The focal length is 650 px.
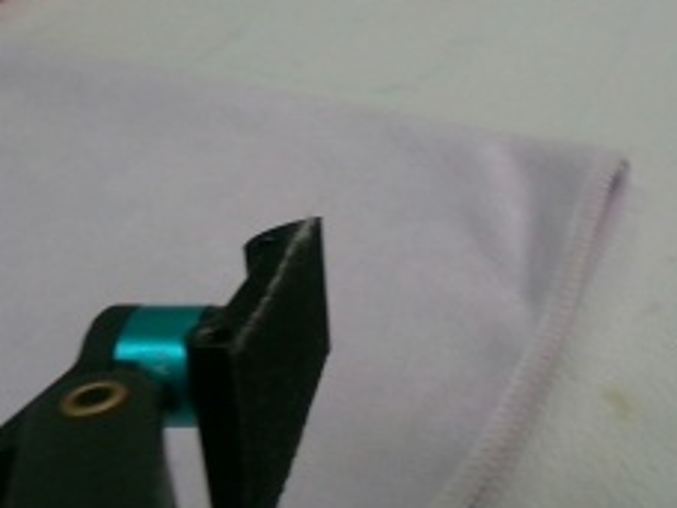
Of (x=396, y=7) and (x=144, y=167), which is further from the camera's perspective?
(x=396, y=7)

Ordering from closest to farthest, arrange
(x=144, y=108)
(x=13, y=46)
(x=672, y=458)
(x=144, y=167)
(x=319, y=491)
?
(x=672, y=458), (x=319, y=491), (x=144, y=167), (x=144, y=108), (x=13, y=46)

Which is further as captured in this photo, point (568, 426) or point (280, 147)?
point (280, 147)

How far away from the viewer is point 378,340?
19.9 cm

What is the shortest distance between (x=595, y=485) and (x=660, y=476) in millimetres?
16

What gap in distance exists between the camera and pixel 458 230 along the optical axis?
222 mm

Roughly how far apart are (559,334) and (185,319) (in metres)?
0.130

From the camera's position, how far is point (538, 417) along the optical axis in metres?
0.167

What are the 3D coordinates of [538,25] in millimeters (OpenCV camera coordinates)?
(98, -112, 301)

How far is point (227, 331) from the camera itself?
76 mm

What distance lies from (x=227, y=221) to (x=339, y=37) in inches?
5.31

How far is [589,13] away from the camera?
0.297 m

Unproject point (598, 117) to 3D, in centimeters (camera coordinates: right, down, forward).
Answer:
(10.3, -5.4, 24.3)

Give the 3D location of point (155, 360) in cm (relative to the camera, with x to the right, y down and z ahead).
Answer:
(-2.1, 1.2, 7.9)

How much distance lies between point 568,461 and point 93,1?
1.389 feet

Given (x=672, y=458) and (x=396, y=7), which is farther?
(x=396, y=7)

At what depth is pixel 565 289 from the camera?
19.2cm

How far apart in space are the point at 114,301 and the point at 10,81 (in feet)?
0.693

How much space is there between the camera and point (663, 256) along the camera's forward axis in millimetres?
190

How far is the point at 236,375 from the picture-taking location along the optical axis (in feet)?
0.237

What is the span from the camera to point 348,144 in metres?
0.272

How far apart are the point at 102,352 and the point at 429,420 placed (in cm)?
11.4

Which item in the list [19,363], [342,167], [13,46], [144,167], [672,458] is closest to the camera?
[672,458]
